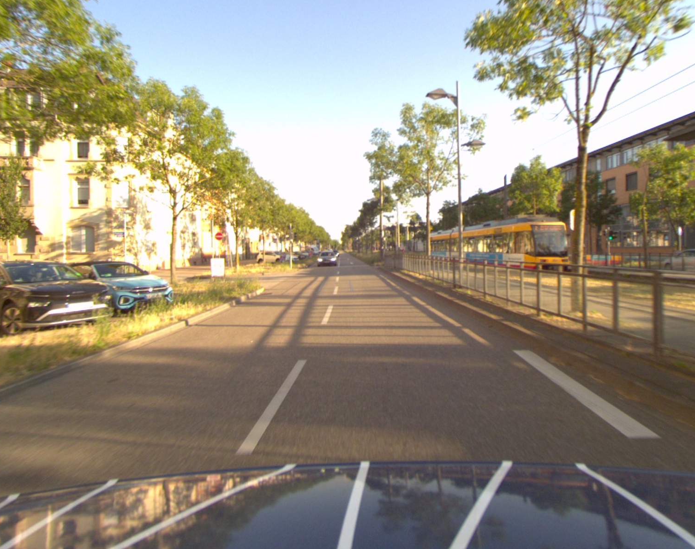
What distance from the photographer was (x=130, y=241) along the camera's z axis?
3456 cm

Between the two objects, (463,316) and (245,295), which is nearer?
(463,316)

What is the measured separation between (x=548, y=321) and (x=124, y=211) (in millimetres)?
33912

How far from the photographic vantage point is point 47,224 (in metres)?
32.7

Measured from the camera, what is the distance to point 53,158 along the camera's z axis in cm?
3234

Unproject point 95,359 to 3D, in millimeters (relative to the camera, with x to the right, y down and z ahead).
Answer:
(-3851, 1282, 6736)

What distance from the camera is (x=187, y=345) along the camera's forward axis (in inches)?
317

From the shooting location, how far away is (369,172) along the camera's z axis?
65.4ft

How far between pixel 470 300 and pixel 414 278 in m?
8.15

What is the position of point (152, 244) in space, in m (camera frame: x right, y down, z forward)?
(-16.99, -2.73, 37.81)

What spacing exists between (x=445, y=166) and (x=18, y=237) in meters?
32.4

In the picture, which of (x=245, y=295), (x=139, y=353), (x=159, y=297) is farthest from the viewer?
(x=245, y=295)

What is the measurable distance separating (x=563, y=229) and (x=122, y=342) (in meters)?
21.0

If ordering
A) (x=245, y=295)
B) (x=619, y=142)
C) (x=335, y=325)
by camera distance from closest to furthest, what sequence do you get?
(x=335, y=325)
(x=245, y=295)
(x=619, y=142)

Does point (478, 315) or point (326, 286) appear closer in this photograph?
point (478, 315)

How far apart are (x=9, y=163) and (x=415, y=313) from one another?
1201 inches

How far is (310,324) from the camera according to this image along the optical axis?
32.0 feet

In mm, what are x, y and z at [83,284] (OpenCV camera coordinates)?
(-6284, 225, 10423)

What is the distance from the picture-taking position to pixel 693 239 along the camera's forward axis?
4041 centimetres

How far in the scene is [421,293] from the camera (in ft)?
48.3

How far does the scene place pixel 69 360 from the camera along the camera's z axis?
6368 millimetres

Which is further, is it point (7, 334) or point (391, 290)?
point (391, 290)

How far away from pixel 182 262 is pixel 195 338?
38.0m
